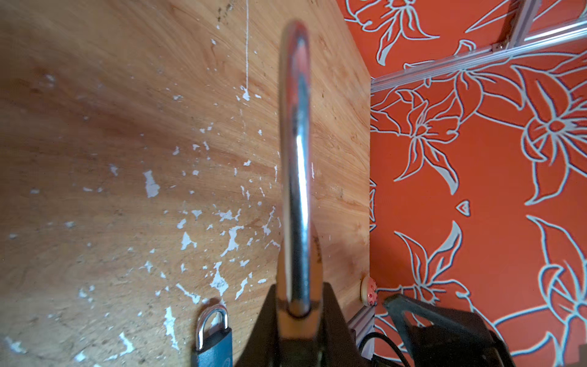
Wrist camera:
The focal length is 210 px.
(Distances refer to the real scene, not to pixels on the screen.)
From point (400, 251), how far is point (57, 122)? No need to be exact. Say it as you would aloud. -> Seventy-seven centimetres
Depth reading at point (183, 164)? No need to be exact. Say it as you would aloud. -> Eighteen centimetres
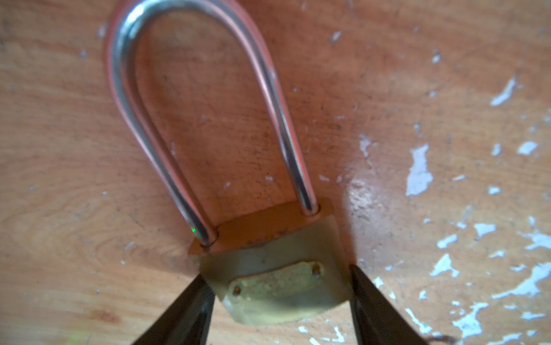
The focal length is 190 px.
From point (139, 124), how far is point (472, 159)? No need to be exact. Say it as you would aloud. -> Twelve centimetres
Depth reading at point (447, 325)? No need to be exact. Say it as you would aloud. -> Eleven centimetres
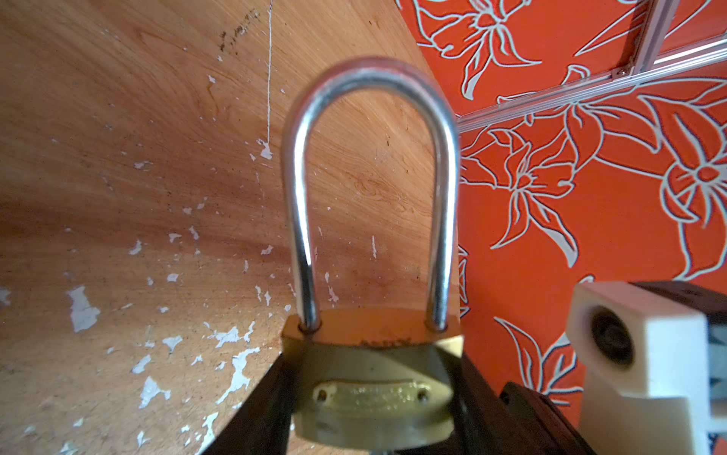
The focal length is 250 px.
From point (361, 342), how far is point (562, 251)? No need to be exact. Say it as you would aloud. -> Sixty-eight centimetres
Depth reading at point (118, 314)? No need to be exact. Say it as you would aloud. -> Thirteen centimetres
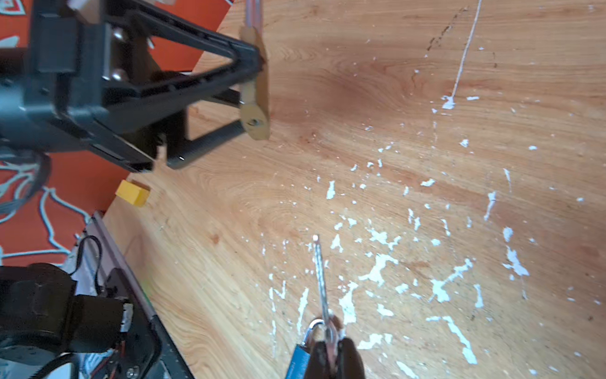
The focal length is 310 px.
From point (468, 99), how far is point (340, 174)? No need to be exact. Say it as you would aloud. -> Fourteen centimetres
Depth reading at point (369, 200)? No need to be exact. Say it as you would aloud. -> Twenty-nine centimetres
